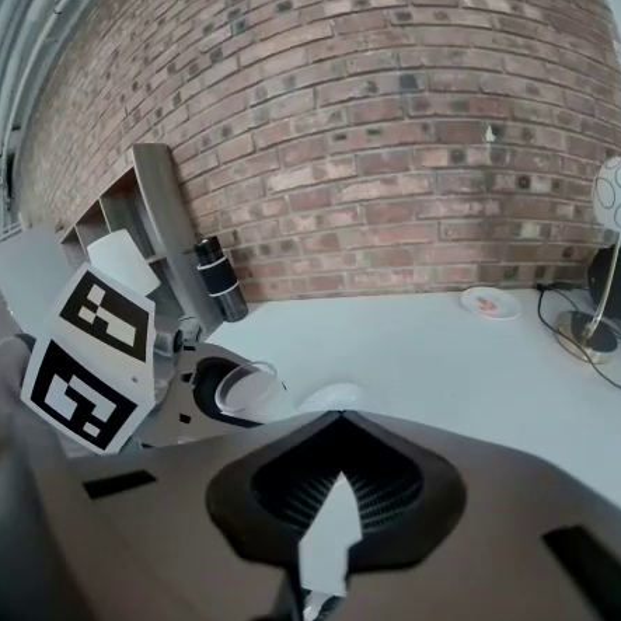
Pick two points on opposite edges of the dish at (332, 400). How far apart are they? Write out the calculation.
Physical size ≈ 9.2 cm
Opposite edges: (307, 397), (364, 396)
Apparent size = sqrt((364 - 307)^2 + (397 - 396)^2) = 57 px
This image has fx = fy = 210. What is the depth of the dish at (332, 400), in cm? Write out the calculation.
Depth = focal length * physical size / apparent size = 210 * 9.2 / 57 = 33.9 cm
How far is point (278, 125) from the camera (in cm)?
39.3
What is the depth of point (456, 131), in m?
0.340
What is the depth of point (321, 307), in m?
0.591
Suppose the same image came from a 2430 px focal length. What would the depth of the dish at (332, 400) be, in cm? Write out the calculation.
Depth = focal length * physical size / apparent size = 2430 * 9.2 / 57 = 392.2 cm
